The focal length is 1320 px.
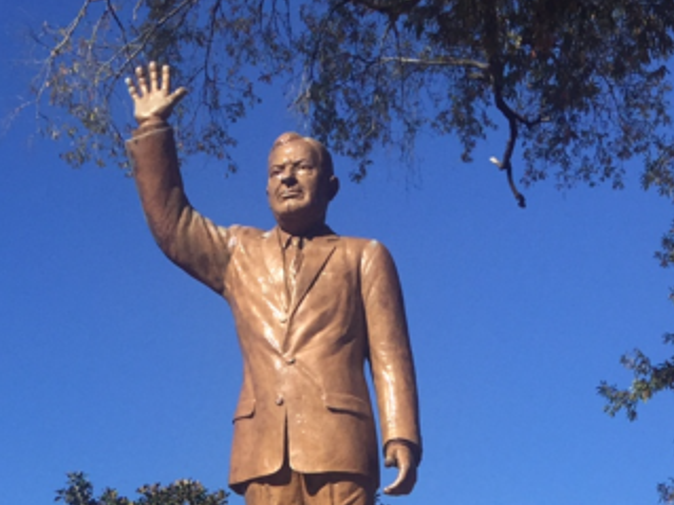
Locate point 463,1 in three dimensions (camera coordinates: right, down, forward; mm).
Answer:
(835, -1659, 8862)

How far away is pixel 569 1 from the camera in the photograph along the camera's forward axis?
8.95 metres

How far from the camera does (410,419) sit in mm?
5819

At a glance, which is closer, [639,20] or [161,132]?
[161,132]

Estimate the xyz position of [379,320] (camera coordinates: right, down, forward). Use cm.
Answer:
(19, 31, 604)

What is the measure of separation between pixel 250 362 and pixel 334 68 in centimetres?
586

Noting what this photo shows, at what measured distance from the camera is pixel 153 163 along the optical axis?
20.6 feet

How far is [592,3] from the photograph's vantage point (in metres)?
9.91

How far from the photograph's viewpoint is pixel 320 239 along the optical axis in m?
6.23

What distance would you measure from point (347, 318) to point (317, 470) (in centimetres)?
77

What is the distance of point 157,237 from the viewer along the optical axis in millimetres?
6338

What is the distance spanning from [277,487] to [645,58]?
5.71 metres

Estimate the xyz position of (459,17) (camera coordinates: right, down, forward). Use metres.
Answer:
(0.83, -1.60, 9.14)

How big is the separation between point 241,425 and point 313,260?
0.84 m

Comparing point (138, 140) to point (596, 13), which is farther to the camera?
point (596, 13)

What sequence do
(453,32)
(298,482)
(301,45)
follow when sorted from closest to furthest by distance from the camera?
(298,482)
(453,32)
(301,45)

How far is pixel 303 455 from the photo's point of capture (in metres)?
5.62

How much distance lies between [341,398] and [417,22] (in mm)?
4932

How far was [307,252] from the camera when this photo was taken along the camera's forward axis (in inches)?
242

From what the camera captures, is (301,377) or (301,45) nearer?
(301,377)

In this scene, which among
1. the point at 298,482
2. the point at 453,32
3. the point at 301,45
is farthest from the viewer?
the point at 301,45

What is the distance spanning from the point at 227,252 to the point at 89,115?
16.5 feet

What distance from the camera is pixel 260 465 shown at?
5.68 metres
